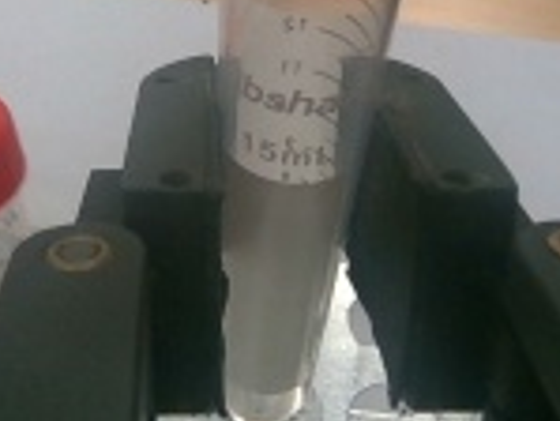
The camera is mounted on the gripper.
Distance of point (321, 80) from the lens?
approximately 77 mm
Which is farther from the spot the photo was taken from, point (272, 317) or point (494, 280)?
point (272, 317)
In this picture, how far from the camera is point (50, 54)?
approximately 349 mm
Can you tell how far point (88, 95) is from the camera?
approximately 331 mm
